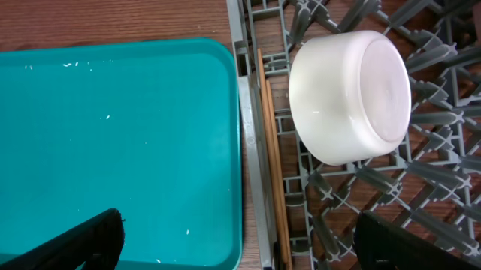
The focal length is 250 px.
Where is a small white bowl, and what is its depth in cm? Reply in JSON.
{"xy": [349, 89], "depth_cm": 16.7}
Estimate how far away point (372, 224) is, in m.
0.08
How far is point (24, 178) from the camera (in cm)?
34.9
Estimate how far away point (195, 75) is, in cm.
30.8
